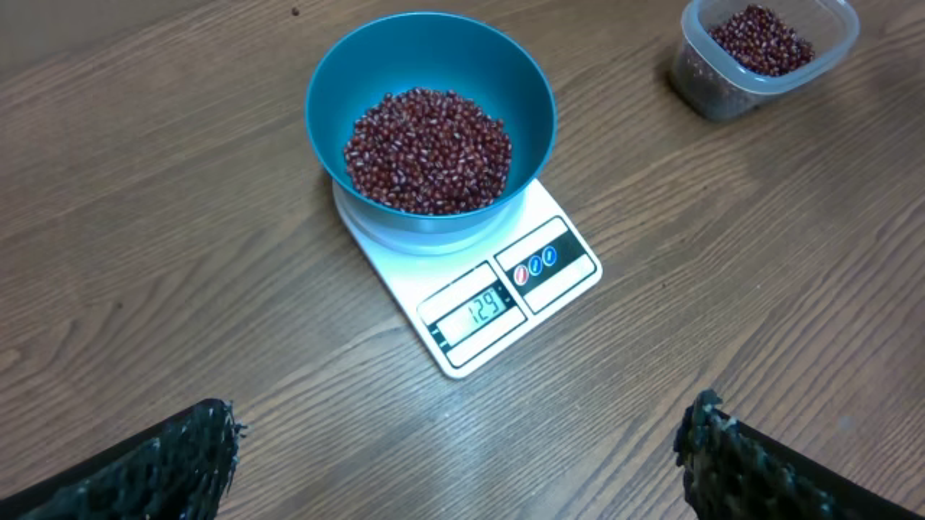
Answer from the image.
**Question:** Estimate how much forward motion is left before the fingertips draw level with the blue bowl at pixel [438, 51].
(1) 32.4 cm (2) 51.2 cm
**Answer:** 1

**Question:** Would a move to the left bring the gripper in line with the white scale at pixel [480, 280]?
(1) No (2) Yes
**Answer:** 1

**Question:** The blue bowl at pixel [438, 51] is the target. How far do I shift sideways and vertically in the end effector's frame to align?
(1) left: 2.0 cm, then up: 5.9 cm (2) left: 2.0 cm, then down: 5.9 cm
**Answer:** 1

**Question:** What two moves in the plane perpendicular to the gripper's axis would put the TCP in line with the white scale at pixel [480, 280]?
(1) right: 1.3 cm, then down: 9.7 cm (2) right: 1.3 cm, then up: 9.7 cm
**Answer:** 1

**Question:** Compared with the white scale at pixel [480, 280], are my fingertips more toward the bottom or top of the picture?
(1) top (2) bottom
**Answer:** 2

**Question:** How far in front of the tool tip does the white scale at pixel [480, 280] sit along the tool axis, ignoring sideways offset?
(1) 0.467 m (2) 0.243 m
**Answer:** 2

